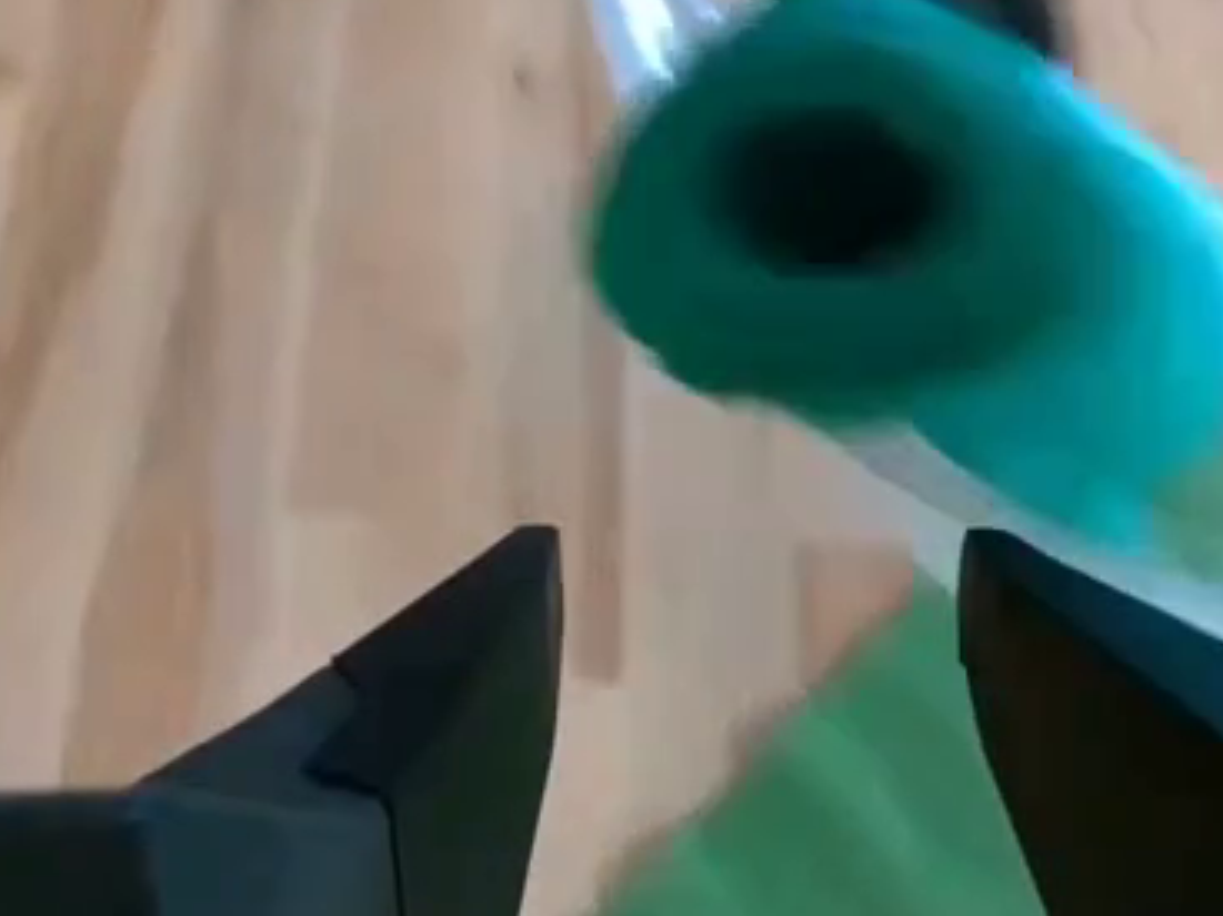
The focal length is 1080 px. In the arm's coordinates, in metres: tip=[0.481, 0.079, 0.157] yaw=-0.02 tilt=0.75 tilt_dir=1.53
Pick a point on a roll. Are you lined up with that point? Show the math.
Roll: pixel (914, 254)
Going straight down, the gripper lands at: (696, 722)
Gap right in the image ~ 0.011 m
Gap up in the image ~ 0.022 m
Image right, in the arm's axes = (cos(yaw), sin(yaw)) = (cos(-0.02), sin(-0.02)) = (1.000, -0.020)
Image up, in the arm's axes = (-sin(yaw), cos(yaw)) = (0.020, 1.000)
Move = gap right * image right + gap up * image up = 0.011 * (1.000, -0.020) + 0.022 * (0.020, 1.000) = (0.011, 0.022) m
Goal = tip + move = (0.481, 0.079) + (0.011, 0.022) = (0.492, 0.101) m
Length of the move = sqrt(0.011**2 + 0.022**2) = 0.025 m
Lined up (within 0.02 m)? 0.025 >= 0.02, so no
